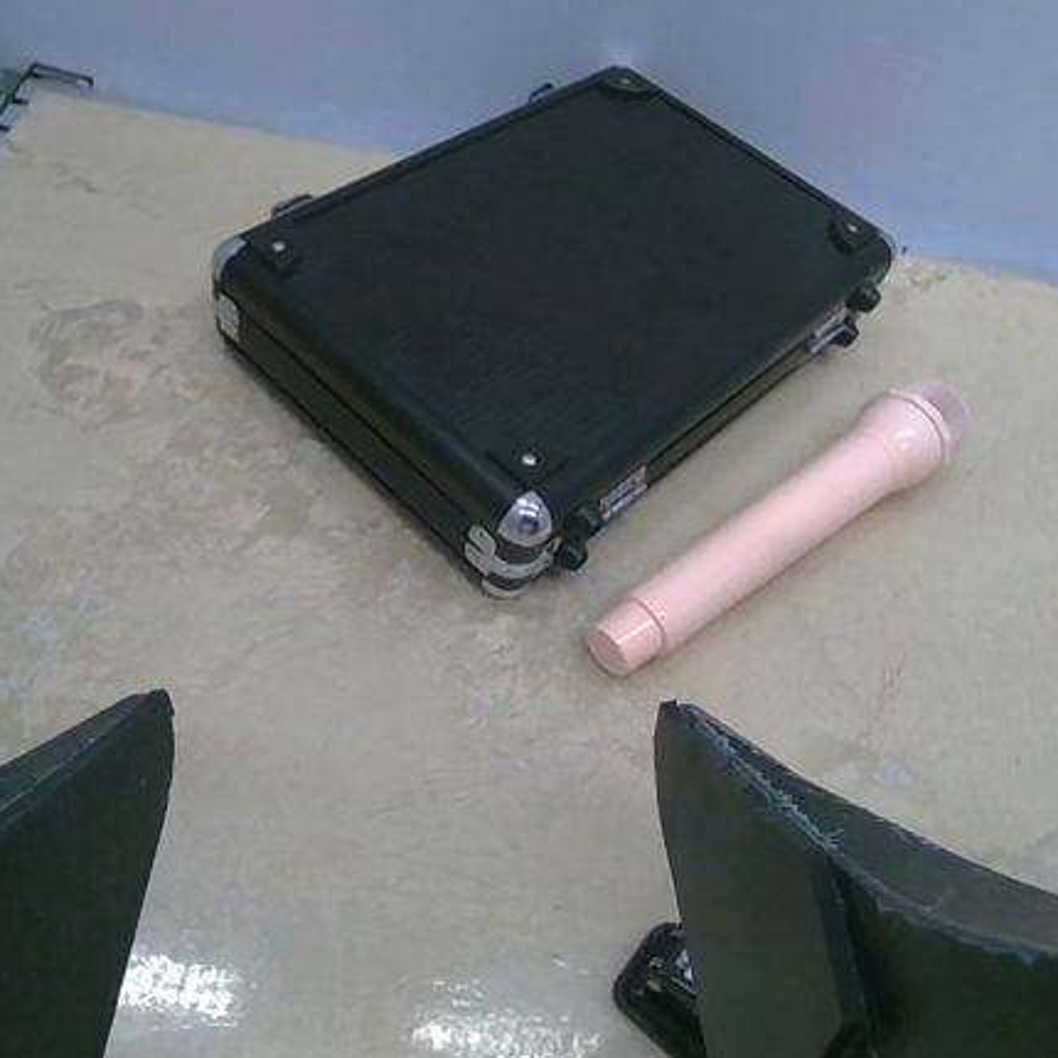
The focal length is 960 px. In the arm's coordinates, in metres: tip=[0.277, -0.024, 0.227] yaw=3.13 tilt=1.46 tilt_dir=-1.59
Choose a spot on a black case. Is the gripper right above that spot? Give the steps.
Black case: pixel (517, 318)
Where the gripper would land: (364, 1002)
Offset right in the image ≈ 0.050 m
Offset up in the image ≈ 0.271 m
Image right, in the arm's axes = (cos(yaw), sin(yaw)) = (cos(3.13), sin(3.13)) = (-1.000, 0.012)
Image up, in the arm's axes = (-sin(yaw), cos(yaw)) = (-0.012, -1.000)
Move = offset right · image right + offset up · image up = 0.050 · (-1.000, 0.012) + 0.271 · (-0.012, -1.000) = (-0.053, -0.270) m
New position = tip + move = (0.277, -0.024) + (-0.053, -0.270) = (0.224, -0.294) m
Length of the move = √((-0.053)² + (-0.270)²) = 0.275 m
Lined up (within 0.02 m)? 0.275 ≥ 0.02, so no
